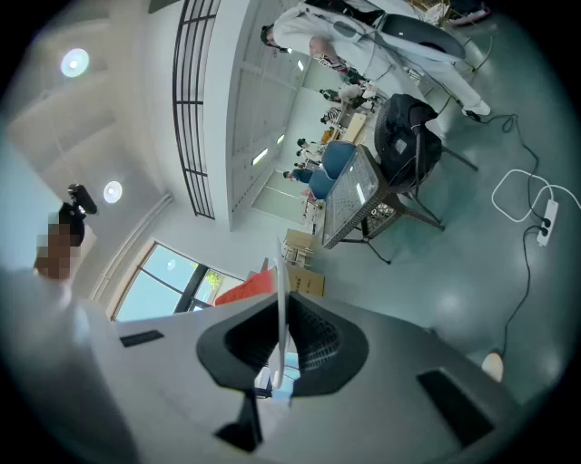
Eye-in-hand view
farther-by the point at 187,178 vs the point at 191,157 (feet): 1.4
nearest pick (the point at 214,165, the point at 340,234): point at 340,234
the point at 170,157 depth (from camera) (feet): 8.3
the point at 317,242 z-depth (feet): 11.9
